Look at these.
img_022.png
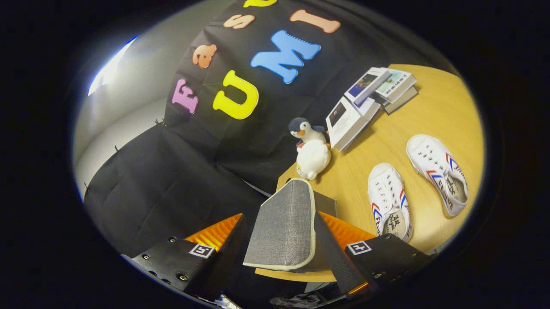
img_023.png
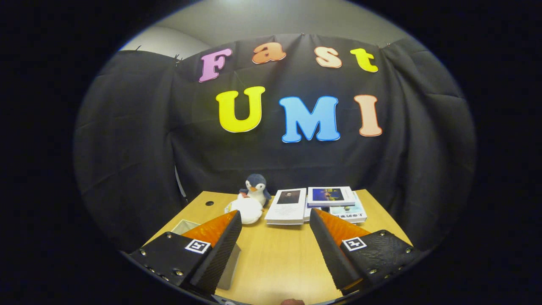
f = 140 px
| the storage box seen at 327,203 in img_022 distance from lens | 356 mm |
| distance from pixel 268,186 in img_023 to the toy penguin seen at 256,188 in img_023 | 266 mm |
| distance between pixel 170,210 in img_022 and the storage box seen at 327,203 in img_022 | 960 mm |
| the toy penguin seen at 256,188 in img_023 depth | 680 mm |
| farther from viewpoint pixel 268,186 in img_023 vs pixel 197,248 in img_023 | Pixel 268,186 in img_023 |
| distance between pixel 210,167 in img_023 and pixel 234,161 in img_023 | 216 mm |
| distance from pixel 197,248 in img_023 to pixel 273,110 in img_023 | 850 mm |
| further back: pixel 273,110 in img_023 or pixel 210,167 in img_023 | Pixel 210,167 in img_023 |
